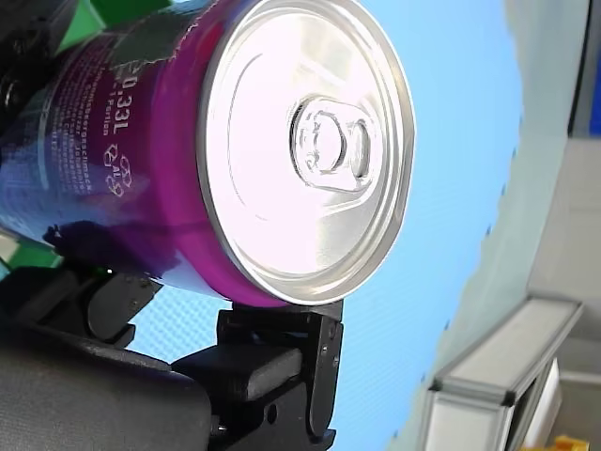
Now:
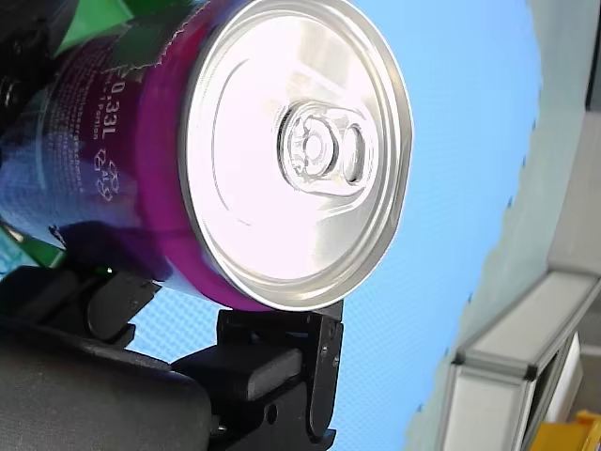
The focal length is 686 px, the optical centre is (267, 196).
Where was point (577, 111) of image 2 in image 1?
[559, 137]
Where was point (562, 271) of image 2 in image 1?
[542, 297]
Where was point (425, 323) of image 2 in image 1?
[401, 353]
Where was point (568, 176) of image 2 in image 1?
[548, 204]
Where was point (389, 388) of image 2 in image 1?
[365, 415]
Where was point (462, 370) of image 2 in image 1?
[439, 396]
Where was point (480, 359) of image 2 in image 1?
[457, 385]
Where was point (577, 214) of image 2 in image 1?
[557, 242]
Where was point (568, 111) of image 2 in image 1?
[549, 139]
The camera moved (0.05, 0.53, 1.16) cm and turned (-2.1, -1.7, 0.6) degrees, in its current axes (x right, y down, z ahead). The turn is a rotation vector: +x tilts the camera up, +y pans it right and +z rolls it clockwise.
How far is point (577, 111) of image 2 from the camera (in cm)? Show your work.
Same point in image 1: (559, 137)
Lens distortion: too large to triangulate
Depth by eye ≈ 132.0 cm
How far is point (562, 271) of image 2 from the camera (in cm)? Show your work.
Same point in image 1: (542, 297)
Lens distortion: too large to triangulate
Depth by eye ≈ 128.1 cm
